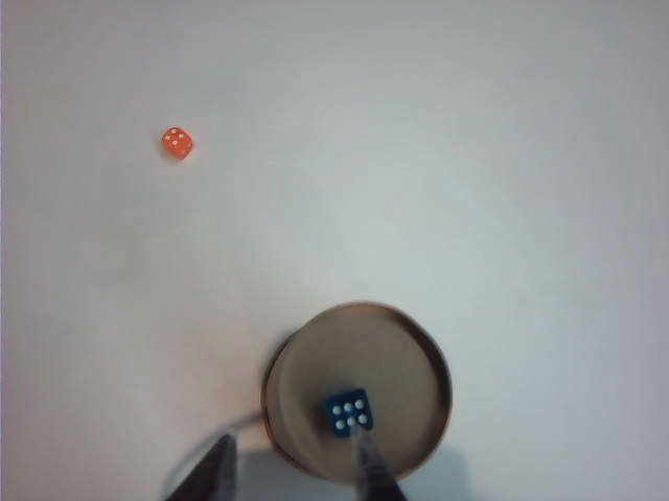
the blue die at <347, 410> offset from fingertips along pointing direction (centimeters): 2.8
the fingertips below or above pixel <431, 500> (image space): above
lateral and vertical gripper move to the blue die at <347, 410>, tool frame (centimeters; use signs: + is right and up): [1.0, -2.6]
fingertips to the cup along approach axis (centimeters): 4.2
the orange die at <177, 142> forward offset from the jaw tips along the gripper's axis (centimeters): 17.7
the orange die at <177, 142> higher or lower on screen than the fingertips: higher
